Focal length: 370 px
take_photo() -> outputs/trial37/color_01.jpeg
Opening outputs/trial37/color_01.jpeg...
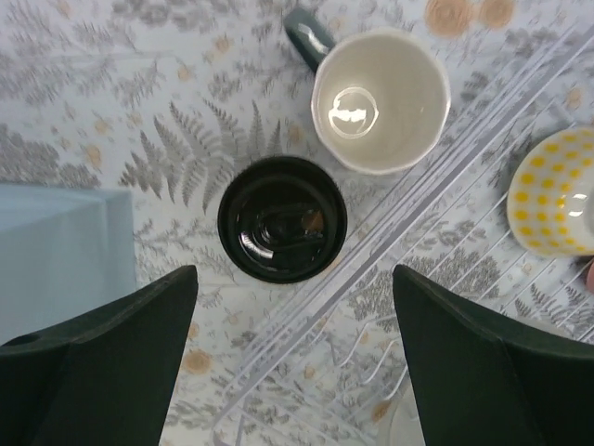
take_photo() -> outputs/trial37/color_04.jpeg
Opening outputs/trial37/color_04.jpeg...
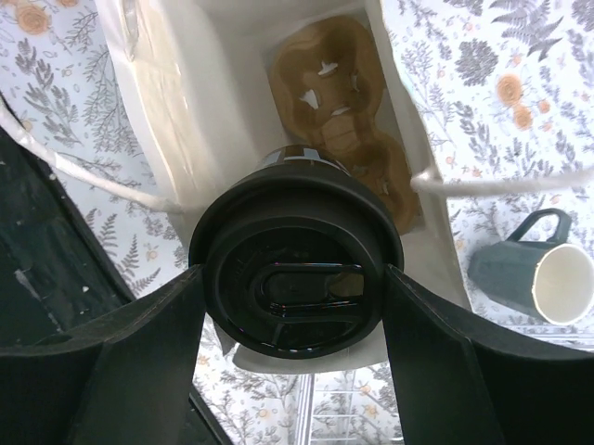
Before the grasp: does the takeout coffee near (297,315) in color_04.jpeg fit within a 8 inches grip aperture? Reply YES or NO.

YES

